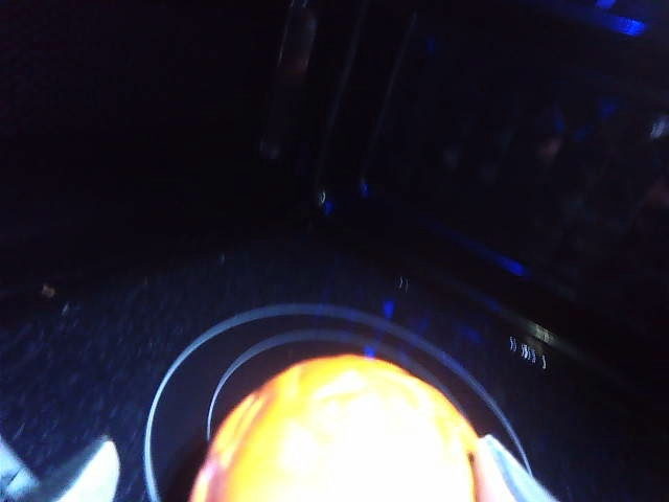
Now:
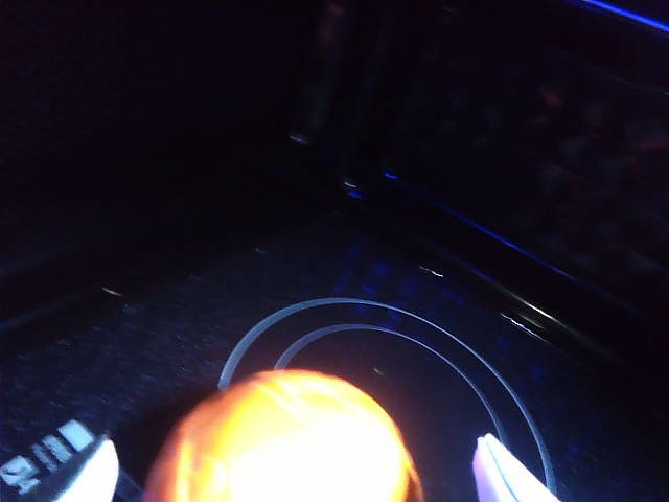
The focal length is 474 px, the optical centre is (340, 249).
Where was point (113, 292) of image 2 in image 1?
[53, 292]
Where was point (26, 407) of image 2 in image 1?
out of view
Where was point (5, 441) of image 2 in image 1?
out of view
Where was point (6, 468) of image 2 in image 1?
out of view
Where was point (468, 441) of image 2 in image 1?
hidden
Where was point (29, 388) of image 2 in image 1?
out of view
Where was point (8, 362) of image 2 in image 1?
out of view
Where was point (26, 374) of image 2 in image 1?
out of view
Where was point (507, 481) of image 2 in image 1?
on the gripper
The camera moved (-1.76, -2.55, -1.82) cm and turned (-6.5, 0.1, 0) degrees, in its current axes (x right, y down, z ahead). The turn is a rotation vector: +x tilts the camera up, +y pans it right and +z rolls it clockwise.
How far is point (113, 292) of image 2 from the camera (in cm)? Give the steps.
In image 1: (53, 292)
Lens distortion: small
With the camera's turn undone = (53, 292) rotated by (6.5, -0.1, 0) degrees = (53, 238)
Shift in x = 53 - 113 = -60 px
Pixels from centre = 53 - 340 = -287 px
Depth = (focal length * move right - pixels from centre * move ahead) / shift = (474 * (-1.76) - (-287) * (-1.82)) / (-60) = (-834.24 - 522.34) / (-60) = -1356.58 / (-60) = 22.6 cm
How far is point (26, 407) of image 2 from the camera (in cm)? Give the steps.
In image 1: out of view, so can't triangulate
Estimated depth ~ 17.6 cm
